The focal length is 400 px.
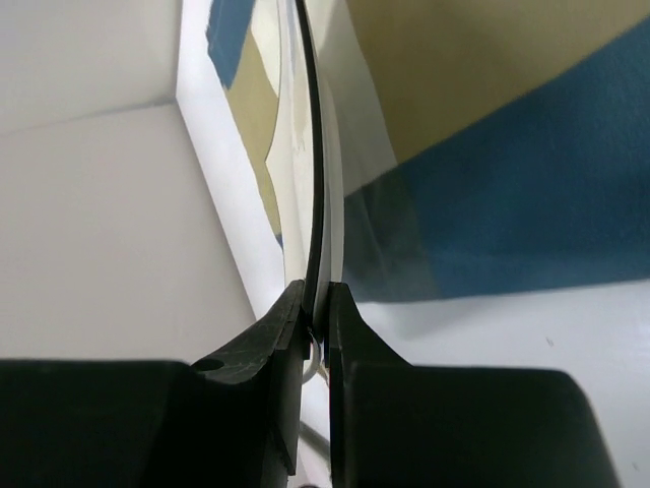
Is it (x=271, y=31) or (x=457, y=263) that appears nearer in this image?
(x=457, y=263)

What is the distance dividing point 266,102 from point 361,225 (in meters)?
0.183

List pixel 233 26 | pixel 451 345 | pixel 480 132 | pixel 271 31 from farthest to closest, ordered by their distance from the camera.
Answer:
pixel 233 26 → pixel 271 31 → pixel 451 345 → pixel 480 132

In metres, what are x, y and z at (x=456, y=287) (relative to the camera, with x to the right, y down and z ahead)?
(0.070, 0.026, 0.227)

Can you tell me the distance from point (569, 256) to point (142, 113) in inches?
34.11

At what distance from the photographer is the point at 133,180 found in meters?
0.792

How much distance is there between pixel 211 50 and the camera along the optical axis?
504 millimetres

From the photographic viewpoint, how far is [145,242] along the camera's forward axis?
30.77 inches

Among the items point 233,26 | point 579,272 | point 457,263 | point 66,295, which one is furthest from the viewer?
point 66,295

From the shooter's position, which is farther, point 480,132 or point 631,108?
point 480,132

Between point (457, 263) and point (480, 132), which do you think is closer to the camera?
point (480, 132)

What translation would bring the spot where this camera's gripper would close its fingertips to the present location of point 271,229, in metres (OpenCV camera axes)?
(-0.077, -0.035, 0.381)

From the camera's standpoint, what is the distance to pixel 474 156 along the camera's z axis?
0.623 feet

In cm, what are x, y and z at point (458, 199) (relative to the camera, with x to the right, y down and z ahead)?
(6.4, -2.1, 20.6)

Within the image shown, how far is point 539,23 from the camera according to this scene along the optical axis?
0.146 metres

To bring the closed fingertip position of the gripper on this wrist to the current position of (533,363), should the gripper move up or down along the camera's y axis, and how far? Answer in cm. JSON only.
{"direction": "down", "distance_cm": 4.5}

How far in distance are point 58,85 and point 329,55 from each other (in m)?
0.600

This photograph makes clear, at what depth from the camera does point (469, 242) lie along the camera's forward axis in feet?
0.679

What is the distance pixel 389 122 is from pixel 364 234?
0.092 meters

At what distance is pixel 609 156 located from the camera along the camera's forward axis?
0.445 ft

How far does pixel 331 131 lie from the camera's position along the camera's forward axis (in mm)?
146

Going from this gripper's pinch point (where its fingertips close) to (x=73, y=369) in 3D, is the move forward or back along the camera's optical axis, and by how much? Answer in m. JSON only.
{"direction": "back", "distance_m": 0.114}

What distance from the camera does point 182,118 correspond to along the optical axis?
84.8 centimetres

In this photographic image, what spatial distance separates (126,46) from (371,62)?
0.560m

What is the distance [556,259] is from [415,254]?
3.74 inches

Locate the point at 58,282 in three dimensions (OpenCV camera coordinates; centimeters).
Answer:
(-50.0, 7.4, 71.5)

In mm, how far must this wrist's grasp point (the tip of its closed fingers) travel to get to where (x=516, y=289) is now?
102
